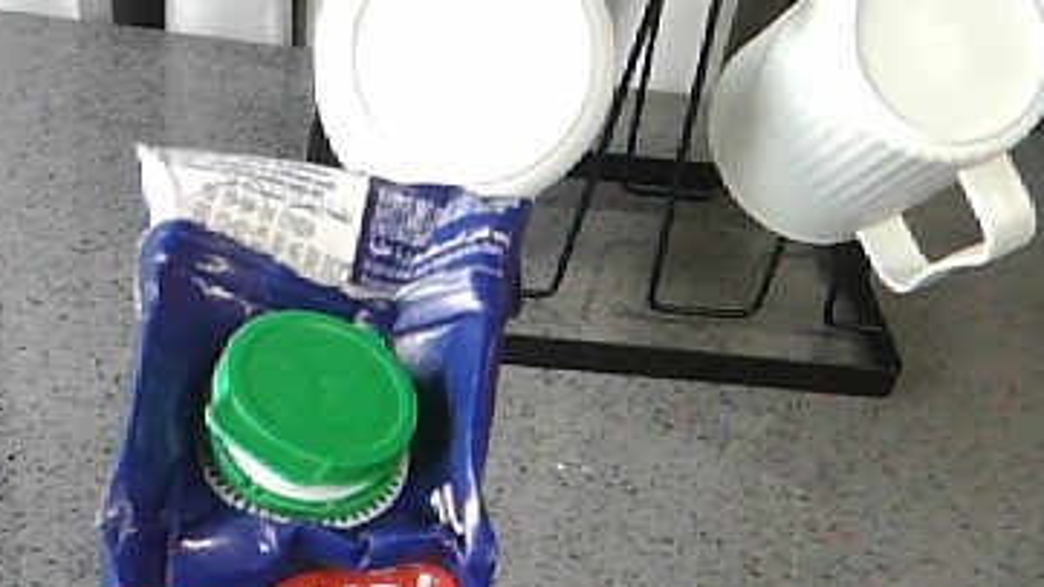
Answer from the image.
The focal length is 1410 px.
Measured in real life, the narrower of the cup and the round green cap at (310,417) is the round green cap.
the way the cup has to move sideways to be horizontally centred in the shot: left.
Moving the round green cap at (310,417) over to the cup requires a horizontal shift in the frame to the right.
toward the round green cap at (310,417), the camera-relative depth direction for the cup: closer
